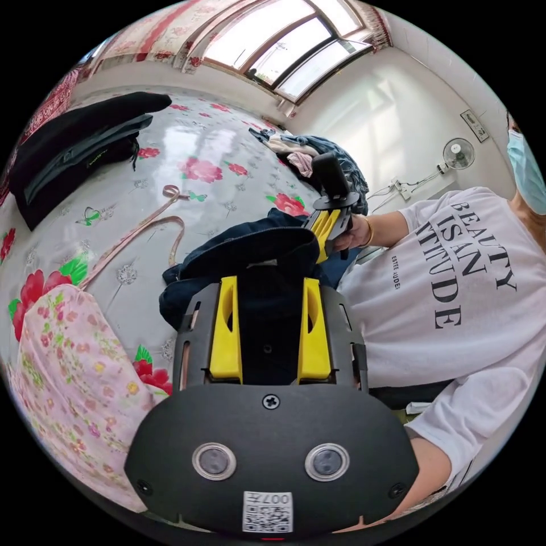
[request] what is distance of the surface at column 337, row 186 to the camera
Report lengths in centimeters.
[reply] 25.5
[request] What distance separates the surface at column 177, row 217 from the camera in centimeters?
[reply] 35.5
[request] The surface at column 252, row 197 closer than the surface at column 201, row 178? Answer yes or no.
[reply] no
[request] distance the surface at column 201, row 178 and the surface at column 177, row 217
Report lengths in centimeters.
[reply] 22.8
[request] Please estimate how far the surface at column 252, row 197 lies from the surface at column 337, row 186. Report lengths in centimeters.
[reply] 42.6
[request] Is distance camera to the surface at column 367, row 170 smaller than 380 centimetres? Answer yes or no.
[reply] yes
